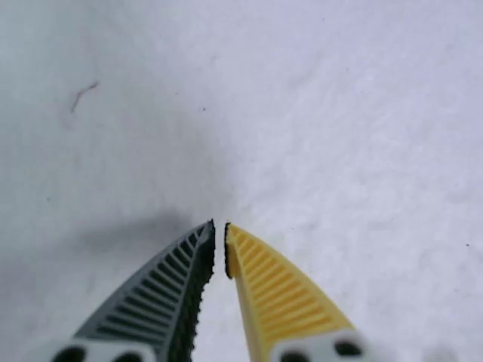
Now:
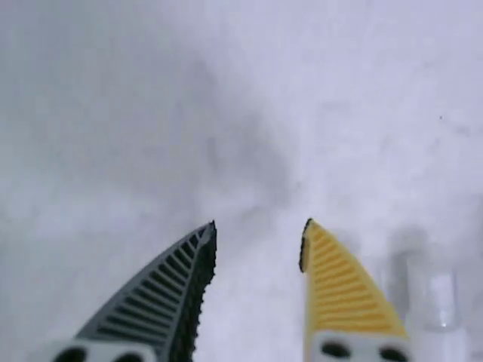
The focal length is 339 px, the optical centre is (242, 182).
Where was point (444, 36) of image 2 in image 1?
[472, 170]
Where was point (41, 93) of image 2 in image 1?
[125, 174]
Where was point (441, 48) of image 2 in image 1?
[470, 180]
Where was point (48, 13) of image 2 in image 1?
[146, 108]
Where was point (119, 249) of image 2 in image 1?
hidden
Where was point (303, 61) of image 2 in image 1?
[356, 176]
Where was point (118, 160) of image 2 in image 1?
hidden
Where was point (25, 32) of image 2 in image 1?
[122, 120]
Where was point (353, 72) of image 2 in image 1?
[398, 190]
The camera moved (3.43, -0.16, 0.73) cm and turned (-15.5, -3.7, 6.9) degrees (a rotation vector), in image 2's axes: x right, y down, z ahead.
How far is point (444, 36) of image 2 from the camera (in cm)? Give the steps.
Match in image 1: (472, 170)
Lens distortion: small
With the camera's turn undone = (472, 170) rotated by (15.5, 3.7, -6.9) degrees = (512, 39)
Parallax in x = 512 - 444 = 68 px
Pixels from centre = 512 - 242 = 270 px
Depth = (focal length * move right - pixels from centre * move ahead) / parallax = (339 * 3.43 - 270 * 0.73) / 68 = (1162.77 - 197.1) / 68 = 965.67 / 68 = 14.2 cm
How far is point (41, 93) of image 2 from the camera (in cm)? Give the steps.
Match in image 1: (125, 174)
Lens distortion: small
With the camera's turn undone = (125, 174) rotated by (15.5, 3.7, -6.9) degrees = (139, 94)
Parallax in x = 139 - 41 = 98 px
Pixels from centre = 139 - 242 = -103 px
Depth = (focal length * move right - pixels from centre * move ahead) / parallax = (339 * 3.43 - (-103) * 0.73) / 98 = (1162.77 - (-75.19)) / 98 = 1237.96 / 98 = 12.6 cm
